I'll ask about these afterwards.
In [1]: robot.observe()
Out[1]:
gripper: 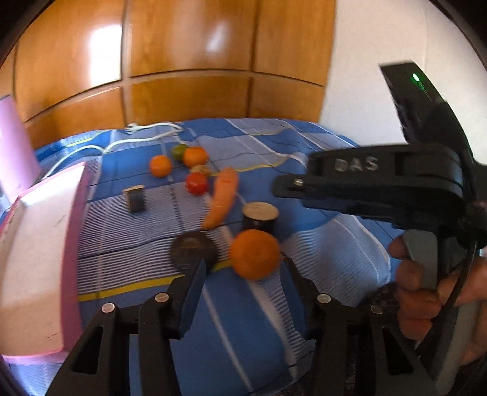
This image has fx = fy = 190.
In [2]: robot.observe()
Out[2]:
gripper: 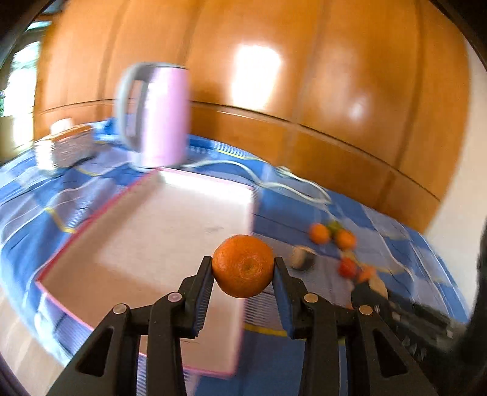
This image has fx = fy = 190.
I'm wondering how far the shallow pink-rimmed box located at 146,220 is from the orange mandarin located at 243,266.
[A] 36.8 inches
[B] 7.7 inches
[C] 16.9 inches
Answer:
B
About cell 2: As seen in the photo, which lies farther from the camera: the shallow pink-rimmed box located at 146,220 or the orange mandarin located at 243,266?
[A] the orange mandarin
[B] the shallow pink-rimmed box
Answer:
B
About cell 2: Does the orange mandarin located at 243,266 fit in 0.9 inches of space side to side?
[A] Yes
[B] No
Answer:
B
